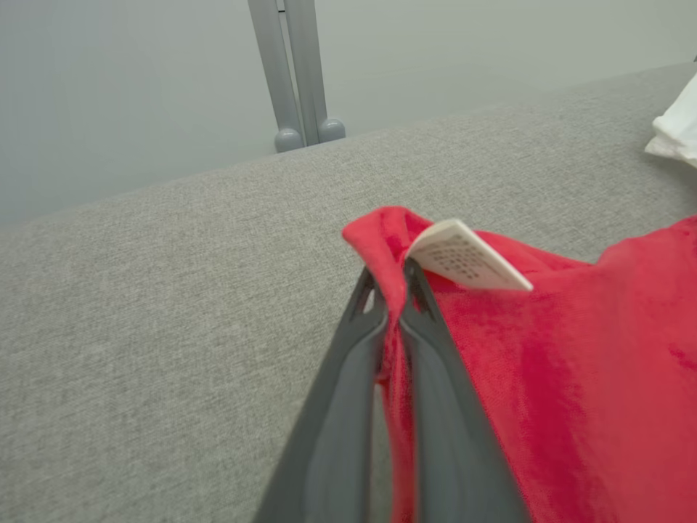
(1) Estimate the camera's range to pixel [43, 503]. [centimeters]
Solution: 11.0 centimeters.
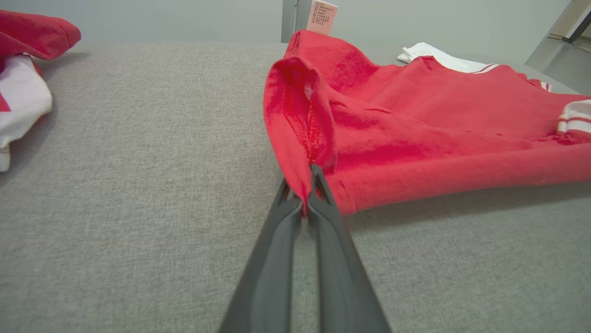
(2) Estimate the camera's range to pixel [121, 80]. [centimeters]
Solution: 23.0 centimeters.
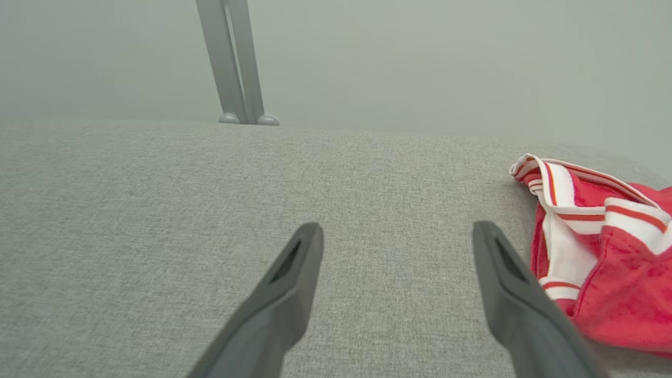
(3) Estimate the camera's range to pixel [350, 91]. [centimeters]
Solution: 65.0 centimeters.
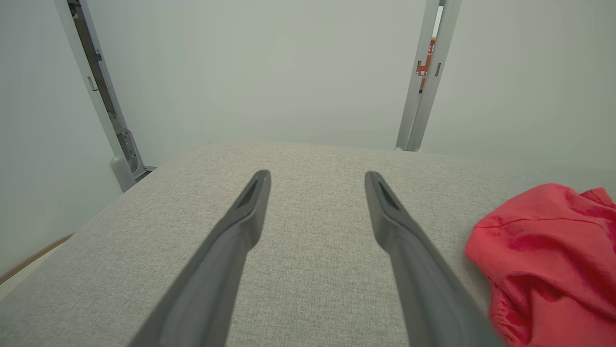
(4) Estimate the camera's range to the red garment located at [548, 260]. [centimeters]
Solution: 17.8 centimeters.
